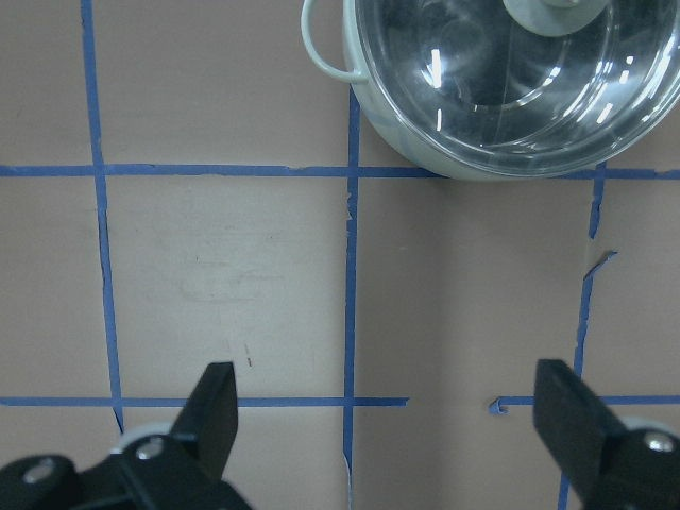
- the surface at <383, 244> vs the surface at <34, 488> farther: The surface at <383, 244>
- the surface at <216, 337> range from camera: 49.9 centimetres
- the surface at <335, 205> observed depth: 47.8 centimetres
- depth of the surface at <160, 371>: 50.3 centimetres
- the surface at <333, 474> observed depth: 52.9 centimetres
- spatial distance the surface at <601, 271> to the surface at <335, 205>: 27.5 centimetres
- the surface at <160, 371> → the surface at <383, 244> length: 25.8 centimetres
